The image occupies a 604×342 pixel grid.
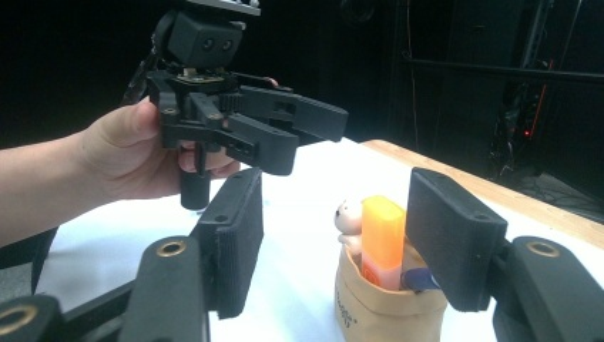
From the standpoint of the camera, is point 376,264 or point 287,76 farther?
point 287,76

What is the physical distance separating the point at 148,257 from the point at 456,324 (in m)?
0.26

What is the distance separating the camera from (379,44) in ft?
4.70

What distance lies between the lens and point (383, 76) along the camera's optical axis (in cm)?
148.5

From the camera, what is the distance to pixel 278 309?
0.26 m

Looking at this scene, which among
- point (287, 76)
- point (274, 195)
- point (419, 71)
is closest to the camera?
point (274, 195)

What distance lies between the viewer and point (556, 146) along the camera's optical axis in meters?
1.72

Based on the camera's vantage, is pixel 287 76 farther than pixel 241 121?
Yes

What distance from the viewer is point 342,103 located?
1411mm

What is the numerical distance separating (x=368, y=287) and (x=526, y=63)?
217.8 cm

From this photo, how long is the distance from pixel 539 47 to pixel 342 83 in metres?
1.28

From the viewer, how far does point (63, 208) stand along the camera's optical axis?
27.4cm

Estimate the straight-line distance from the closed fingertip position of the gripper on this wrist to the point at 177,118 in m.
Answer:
0.10

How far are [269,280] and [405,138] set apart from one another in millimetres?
1437

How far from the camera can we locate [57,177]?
256 mm

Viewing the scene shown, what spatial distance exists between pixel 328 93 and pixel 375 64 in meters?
0.29

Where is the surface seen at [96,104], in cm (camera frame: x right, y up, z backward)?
(-59.7, 19.1, -88.8)

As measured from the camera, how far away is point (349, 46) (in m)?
1.34

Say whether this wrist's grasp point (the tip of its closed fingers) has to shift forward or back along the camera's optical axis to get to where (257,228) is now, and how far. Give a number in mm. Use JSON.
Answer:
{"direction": "back", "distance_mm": 26}

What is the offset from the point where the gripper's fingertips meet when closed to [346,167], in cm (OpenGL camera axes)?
(6.7, 1.3, -41.9)

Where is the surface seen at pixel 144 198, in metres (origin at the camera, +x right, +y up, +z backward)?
(-0.149, -0.026, -0.290)

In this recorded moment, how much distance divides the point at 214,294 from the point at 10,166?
291mm

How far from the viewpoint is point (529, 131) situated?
1831 mm

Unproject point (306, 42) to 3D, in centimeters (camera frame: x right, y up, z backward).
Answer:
(1.6, 50.8, -121.6)

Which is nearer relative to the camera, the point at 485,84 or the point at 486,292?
the point at 486,292

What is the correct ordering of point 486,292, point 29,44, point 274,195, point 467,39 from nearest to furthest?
point 486,292 → point 274,195 → point 29,44 → point 467,39

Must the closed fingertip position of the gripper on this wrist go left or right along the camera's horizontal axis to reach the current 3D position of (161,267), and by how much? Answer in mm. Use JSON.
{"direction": "left", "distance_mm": 36}
